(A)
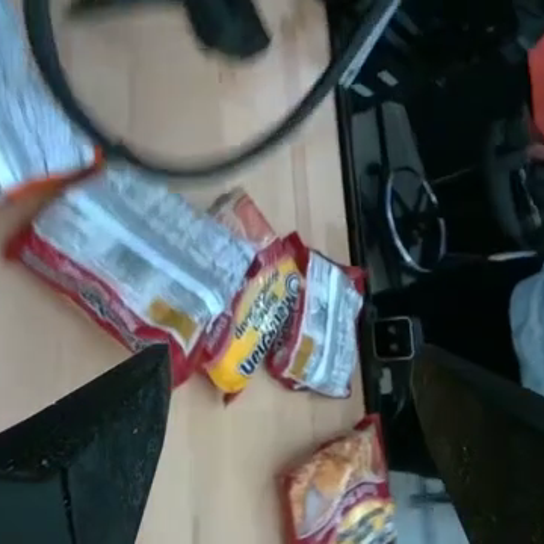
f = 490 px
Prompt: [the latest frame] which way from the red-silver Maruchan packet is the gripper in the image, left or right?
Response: Right.

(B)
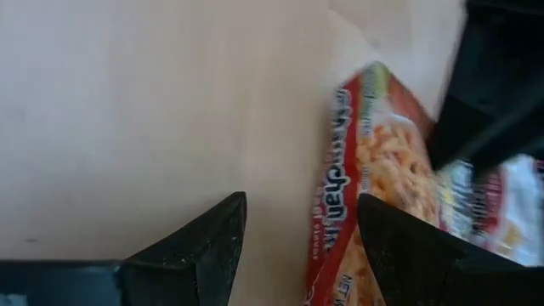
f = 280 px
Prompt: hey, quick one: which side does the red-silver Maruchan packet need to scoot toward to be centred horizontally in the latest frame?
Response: Left.

